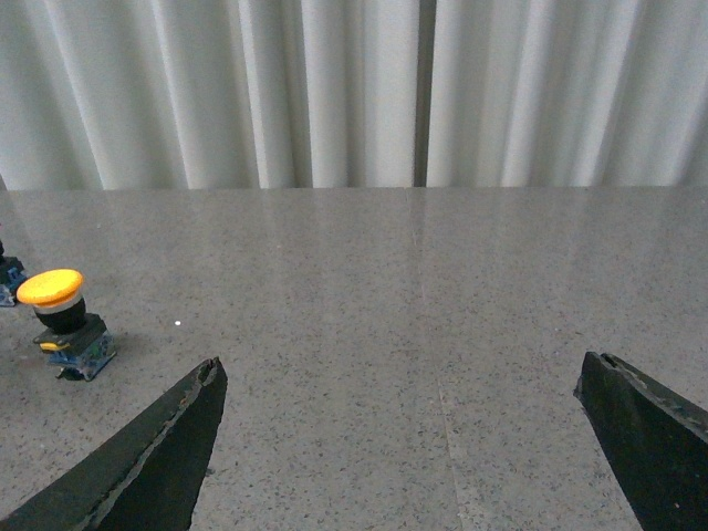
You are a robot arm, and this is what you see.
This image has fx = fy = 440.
(1) Depth of the spot at x=673, y=266 from the viewer?
[1] 22.6 centimeters
[2] 16.0 centimeters
[3] 32.0 centimeters
[4] 45.2 centimeters
Solution: [4]
(2) Depth of the yellow button near x=62, y=322 from the viewer?
[1] 234.8 centimeters
[2] 117.4 centimeters
[3] 58.7 centimeters
[4] 29.3 centimeters
Solution: [4]
(3) Depth of the spot at x=419, y=248 from the viewer?
[1] 49.7 centimeters
[2] 92.4 centimeters
Solution: [1]
(4) Depth of the spot at x=685, y=479 from the viewer?
[1] 4.8 centimeters
[2] 7.3 centimeters
Solution: [2]
(5) Depth of the spot at x=417, y=476 from the viewer?
[1] 25.3 centimeters
[2] 14.0 centimeters
Solution: [1]
(6) Depth of the spot at x=319, y=445 from the viewer?
[1] 18.3 centimeters
[2] 27.2 centimeters
Solution: [2]
